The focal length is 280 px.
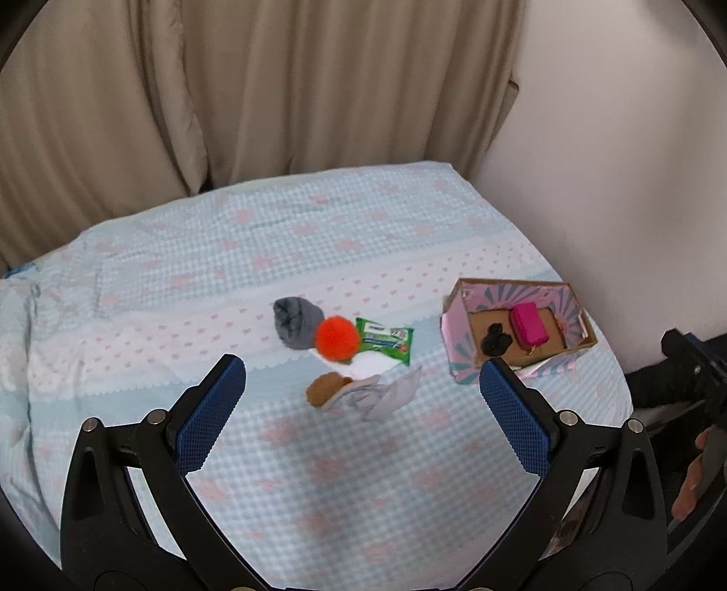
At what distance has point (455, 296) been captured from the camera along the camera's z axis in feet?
1.72

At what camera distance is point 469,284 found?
51.9 cm

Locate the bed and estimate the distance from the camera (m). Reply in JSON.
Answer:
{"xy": [364, 478], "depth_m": 0.354}

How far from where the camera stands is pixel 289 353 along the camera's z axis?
1.604 feet

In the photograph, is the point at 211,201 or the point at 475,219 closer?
the point at 211,201

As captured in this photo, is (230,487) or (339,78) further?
(339,78)

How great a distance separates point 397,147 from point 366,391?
0.83 meters

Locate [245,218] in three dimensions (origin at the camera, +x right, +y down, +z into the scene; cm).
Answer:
(-31.3, -16.8, 68.8)

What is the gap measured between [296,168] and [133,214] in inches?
22.81

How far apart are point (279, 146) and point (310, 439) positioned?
0.78 metres

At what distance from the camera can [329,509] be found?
0.32 m

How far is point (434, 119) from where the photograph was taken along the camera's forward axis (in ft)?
3.01

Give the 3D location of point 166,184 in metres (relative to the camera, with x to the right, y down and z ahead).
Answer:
(-0.569, -0.281, 0.627)

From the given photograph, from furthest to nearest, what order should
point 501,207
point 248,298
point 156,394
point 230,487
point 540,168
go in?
1. point 501,207
2. point 540,168
3. point 248,298
4. point 156,394
5. point 230,487

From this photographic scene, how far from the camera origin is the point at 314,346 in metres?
0.49

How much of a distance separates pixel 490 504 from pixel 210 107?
115.0 cm

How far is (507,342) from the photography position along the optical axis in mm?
521

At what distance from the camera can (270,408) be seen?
417mm
